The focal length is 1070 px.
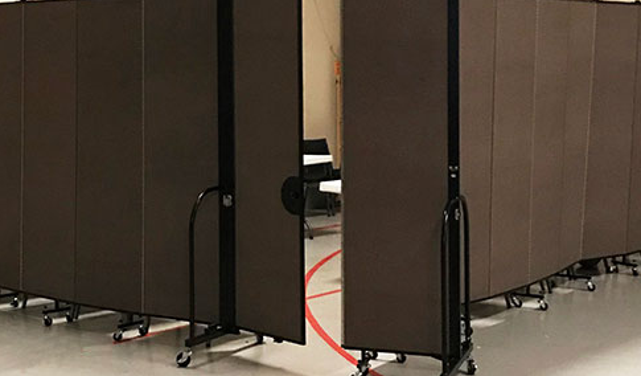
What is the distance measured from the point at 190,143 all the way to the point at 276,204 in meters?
0.72

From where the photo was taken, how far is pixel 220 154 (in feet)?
20.1

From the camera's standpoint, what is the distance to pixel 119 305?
6574 millimetres

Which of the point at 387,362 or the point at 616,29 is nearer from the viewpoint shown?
the point at 387,362

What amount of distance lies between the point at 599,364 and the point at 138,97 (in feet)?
10.2

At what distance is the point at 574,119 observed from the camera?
7.47m

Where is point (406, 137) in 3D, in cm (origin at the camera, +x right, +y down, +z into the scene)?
(44, -26, 541)

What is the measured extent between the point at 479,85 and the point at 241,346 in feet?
6.88

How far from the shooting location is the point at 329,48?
12623mm

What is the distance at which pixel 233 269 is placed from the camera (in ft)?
20.0

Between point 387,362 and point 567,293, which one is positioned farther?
point 567,293

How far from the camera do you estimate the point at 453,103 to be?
5303 millimetres

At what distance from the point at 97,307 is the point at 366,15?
104 inches

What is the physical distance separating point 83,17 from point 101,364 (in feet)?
7.17

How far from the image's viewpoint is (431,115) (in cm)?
535

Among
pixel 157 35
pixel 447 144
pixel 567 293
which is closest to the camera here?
pixel 447 144

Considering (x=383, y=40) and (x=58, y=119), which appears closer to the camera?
(x=383, y=40)

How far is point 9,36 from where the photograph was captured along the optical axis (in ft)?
23.4

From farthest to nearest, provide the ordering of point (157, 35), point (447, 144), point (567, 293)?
point (567, 293), point (157, 35), point (447, 144)

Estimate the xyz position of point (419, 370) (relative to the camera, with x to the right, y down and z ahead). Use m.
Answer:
(0.54, 0.98, 5.80)

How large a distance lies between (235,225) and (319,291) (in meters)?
2.18

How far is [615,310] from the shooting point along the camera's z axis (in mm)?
7308

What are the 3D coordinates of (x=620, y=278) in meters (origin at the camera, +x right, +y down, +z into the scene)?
(2.40, 0.72, 8.52)
